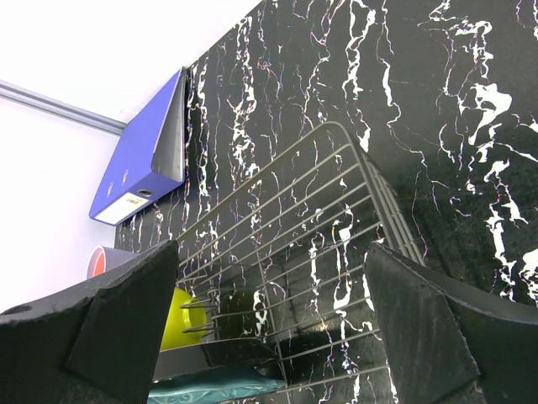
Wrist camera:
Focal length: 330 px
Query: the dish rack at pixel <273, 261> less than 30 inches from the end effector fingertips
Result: yes
